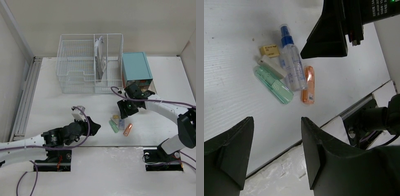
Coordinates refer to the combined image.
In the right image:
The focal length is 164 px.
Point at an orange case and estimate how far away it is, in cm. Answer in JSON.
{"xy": [308, 84], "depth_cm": 34.6}
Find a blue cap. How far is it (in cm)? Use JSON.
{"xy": [287, 40], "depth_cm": 31.1}
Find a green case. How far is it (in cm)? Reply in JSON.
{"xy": [273, 84], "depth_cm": 28.9}
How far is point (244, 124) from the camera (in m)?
0.119
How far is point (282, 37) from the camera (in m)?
0.318
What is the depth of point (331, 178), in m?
0.059
